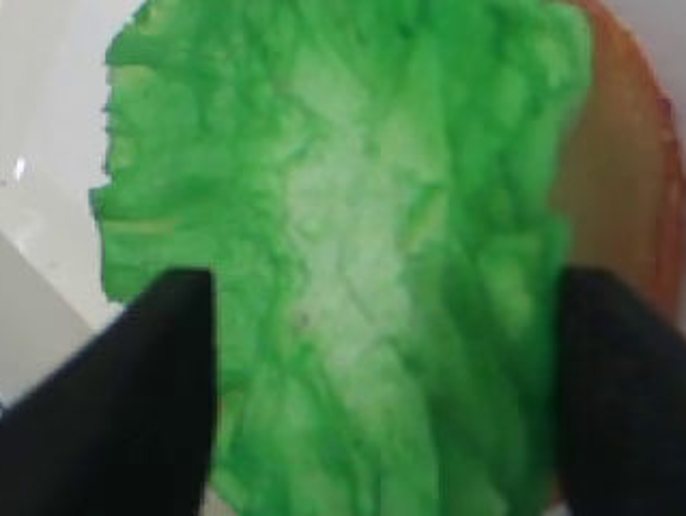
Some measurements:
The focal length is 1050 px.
depth of the surface at (x=433, y=456) (inches): 4.4
depth of the surface at (x=59, y=377) (inches): 3.8
depth of the surface at (x=93, y=396) (inches): 3.6
depth of the surface at (x=261, y=261) (inches): 5.0
